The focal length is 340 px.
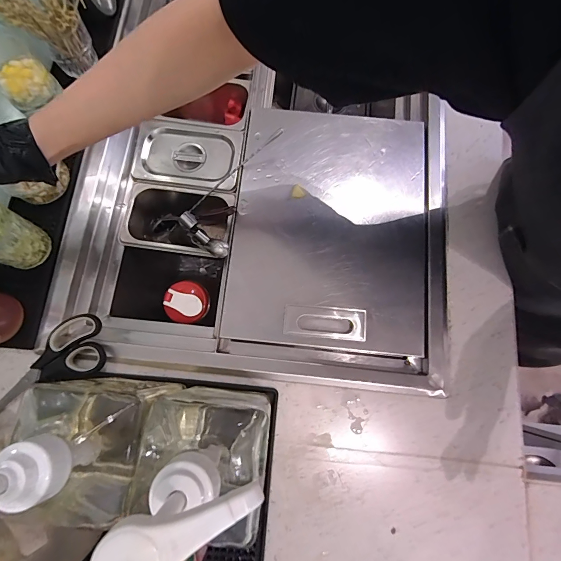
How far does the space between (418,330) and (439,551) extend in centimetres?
24.7

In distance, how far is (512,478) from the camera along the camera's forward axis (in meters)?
0.397

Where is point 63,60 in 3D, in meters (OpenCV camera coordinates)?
(-0.306, -0.310, 0.473)

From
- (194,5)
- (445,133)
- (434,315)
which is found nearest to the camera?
(194,5)

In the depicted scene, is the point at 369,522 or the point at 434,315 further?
the point at 434,315

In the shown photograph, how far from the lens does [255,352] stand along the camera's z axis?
0.450 meters

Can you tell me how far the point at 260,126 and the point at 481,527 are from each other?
23.30 inches

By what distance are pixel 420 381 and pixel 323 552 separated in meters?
0.226

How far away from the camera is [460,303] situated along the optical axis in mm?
449

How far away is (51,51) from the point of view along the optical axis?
458 mm

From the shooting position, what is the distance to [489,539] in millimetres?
381

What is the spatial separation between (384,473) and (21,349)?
0.472 m

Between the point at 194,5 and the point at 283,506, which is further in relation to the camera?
the point at 283,506

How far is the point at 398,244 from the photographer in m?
0.468

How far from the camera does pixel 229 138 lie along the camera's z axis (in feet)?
1.743

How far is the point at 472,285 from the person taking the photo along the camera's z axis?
0.452m

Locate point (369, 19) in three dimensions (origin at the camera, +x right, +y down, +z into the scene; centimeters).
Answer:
(6.5, -19.1, 24.5)

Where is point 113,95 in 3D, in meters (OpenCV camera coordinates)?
(-0.150, -0.166, 0.301)

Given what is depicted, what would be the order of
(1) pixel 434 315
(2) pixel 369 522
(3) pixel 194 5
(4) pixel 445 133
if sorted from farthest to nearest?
(4) pixel 445 133 → (1) pixel 434 315 → (2) pixel 369 522 → (3) pixel 194 5

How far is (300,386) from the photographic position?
0.422 meters

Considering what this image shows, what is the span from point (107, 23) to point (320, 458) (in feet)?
2.341

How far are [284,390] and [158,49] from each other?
1.238ft

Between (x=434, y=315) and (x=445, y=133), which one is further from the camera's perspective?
(x=445, y=133)
